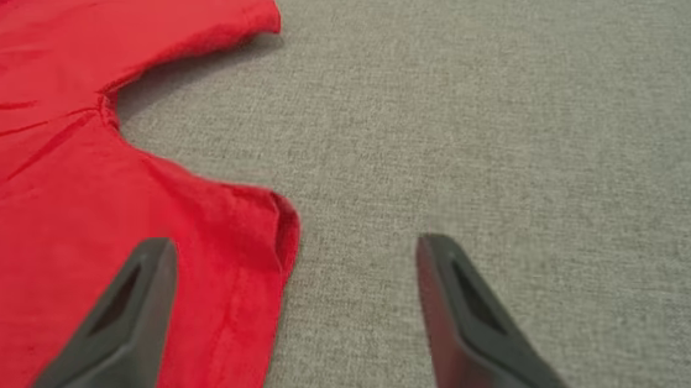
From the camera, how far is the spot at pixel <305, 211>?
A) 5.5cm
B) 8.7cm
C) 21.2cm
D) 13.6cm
C) 21.2cm
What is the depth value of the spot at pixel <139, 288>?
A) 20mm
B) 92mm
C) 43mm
B) 92mm
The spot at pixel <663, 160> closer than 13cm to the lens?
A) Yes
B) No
B) No
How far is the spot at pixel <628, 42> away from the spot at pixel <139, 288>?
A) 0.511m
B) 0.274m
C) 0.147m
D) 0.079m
B) 0.274m
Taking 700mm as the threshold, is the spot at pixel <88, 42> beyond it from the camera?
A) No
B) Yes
A) No
